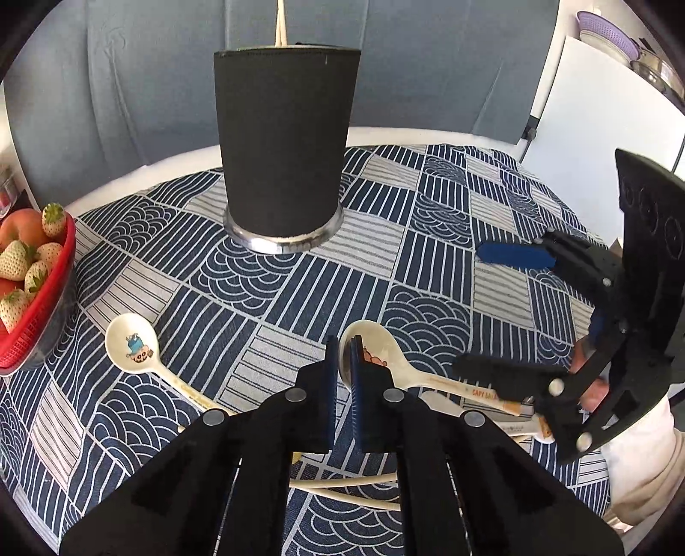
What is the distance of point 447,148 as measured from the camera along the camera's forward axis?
420 millimetres

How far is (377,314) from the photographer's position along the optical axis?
0.192 m

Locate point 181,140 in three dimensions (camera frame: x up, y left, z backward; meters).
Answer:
(0.203, 0.234, -0.295)

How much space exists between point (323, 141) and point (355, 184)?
14.0 cm

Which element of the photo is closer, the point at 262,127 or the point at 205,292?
the point at 262,127

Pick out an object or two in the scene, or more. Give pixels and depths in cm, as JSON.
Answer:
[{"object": "black utensil holder", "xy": [284, 144], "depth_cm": 15.3}, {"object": "patterned tablecloth", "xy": [428, 265], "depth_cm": 23.1}, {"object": "cream spoon", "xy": [132, 344], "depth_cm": 14.2}]

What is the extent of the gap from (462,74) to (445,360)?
0.542 meters

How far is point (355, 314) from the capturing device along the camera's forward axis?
19.0 centimetres

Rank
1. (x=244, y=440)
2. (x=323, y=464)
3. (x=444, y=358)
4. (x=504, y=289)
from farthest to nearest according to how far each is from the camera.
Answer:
1. (x=504, y=289)
2. (x=444, y=358)
3. (x=323, y=464)
4. (x=244, y=440)

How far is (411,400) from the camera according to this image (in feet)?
0.248

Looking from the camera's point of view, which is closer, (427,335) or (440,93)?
(427,335)

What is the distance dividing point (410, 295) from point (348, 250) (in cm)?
6.6

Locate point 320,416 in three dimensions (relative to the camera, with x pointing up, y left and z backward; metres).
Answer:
(-0.042, 0.007, -0.073)

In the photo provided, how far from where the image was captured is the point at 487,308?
20.8 cm

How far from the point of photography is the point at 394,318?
19.1cm

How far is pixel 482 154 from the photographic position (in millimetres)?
447

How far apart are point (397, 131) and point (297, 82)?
0.391 m

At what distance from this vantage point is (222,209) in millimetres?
247
